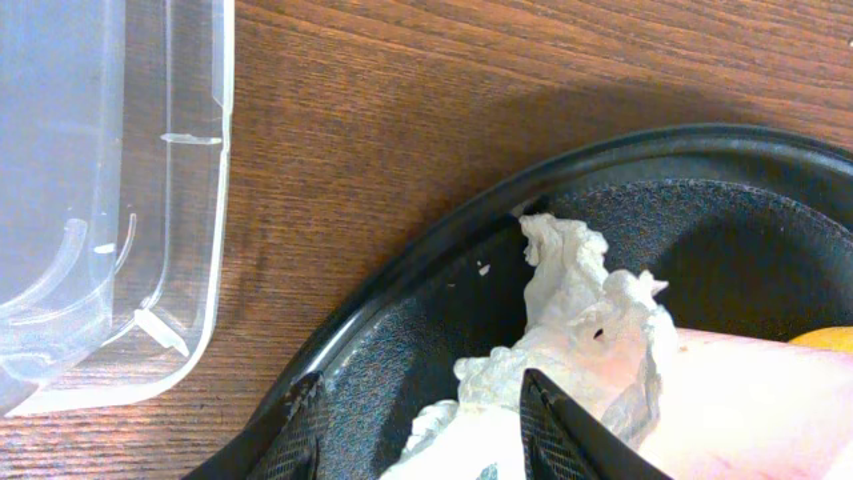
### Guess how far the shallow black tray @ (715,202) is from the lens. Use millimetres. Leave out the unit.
166

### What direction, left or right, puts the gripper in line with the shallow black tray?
right

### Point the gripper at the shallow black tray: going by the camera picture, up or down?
up

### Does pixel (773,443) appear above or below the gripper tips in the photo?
below

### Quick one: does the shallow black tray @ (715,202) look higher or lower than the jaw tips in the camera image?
higher

